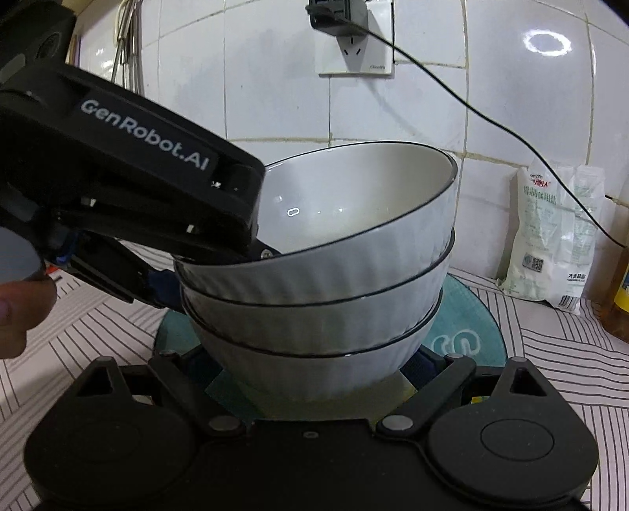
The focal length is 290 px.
deeper object, the teal plate at x=468, y=322 vs the spot at pixel x=122, y=274:
teal plate at x=468, y=322
deeper object, the spot at pixel x=77, y=356 vs the spot at pixel x=215, y=320:
spot at pixel x=77, y=356
true distance the spot at pixel x=77, y=356 to the teal plate at x=468, y=322 (m):
0.31
range the spot at pixel x=315, y=272 to the spot at pixel x=215, y=320 (m):
0.04
the spot at pixel x=315, y=272 z-depth (m):
0.07
sensor-to-spot at pixel x=222, y=299 distance (m):
0.08
